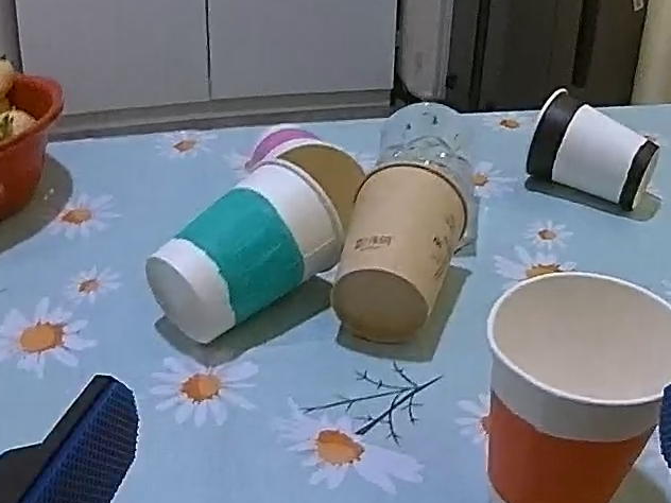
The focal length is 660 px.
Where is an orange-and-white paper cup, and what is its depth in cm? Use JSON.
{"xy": [585, 349], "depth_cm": 24.4}
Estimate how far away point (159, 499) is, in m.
0.241
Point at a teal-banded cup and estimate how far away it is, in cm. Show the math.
Location: (272, 233)
Endpoints: (169, 318), (326, 191)
Apparent size = √((326 − 169)² + (318 − 191)²) = 202 px
Physical size ≈ 10.8 cm
Depth = focal length × physical size / apparent size = 660 × 10.8 / 202 = 35.3 cm
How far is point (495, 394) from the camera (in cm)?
21.8
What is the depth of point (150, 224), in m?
0.433
